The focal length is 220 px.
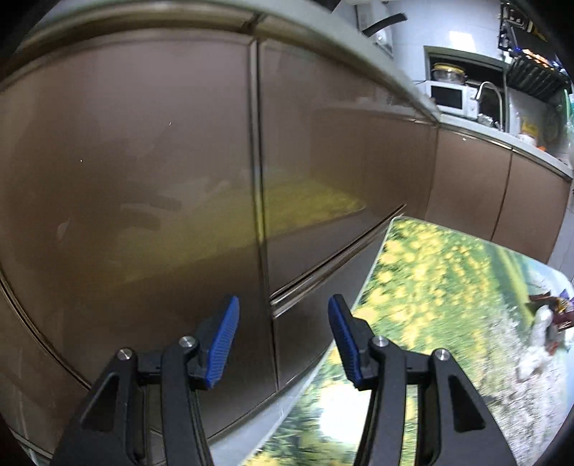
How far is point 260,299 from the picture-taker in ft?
0.894

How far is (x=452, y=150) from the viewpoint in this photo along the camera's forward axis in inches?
32.21

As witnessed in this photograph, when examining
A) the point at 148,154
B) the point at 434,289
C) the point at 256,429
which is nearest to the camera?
the point at 148,154

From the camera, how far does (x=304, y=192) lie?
261 millimetres

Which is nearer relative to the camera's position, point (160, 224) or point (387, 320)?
point (160, 224)

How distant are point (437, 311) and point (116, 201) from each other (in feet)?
1.064

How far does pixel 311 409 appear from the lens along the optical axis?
12.7 cm

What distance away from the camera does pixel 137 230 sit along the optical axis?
14.0cm

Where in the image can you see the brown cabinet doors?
(161, 179)

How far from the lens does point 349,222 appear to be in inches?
14.82

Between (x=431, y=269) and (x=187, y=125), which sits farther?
(x=431, y=269)

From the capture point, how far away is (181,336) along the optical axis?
201 mm

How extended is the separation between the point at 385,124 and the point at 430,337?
1.257 feet

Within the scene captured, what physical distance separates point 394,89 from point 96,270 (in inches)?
21.88

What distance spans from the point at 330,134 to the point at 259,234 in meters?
0.158

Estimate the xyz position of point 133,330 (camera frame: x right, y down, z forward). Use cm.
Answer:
(-14.0, 8.3, 15.7)

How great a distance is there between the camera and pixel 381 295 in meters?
0.235

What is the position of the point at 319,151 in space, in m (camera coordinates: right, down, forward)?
(0.044, -0.112, 0.255)
